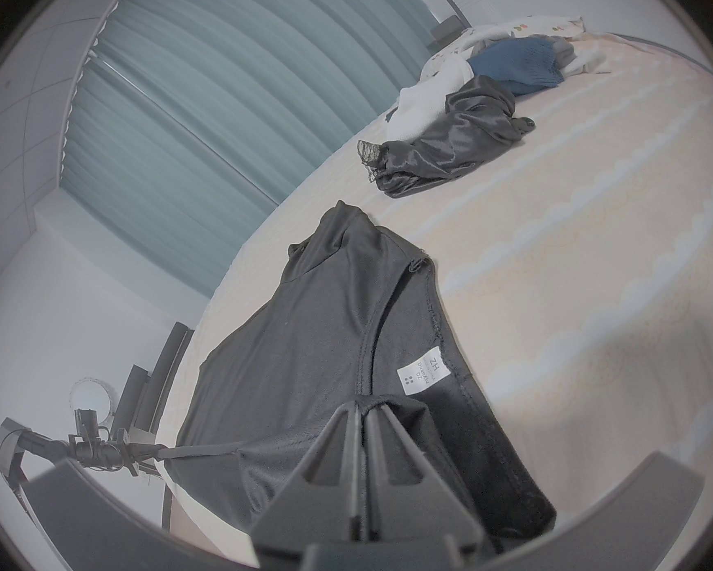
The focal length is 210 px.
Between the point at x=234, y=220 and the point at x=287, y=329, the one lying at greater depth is the point at x=234, y=220.
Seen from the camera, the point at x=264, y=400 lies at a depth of 8.1 inches.
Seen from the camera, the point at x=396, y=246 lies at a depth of 7.8 inches.
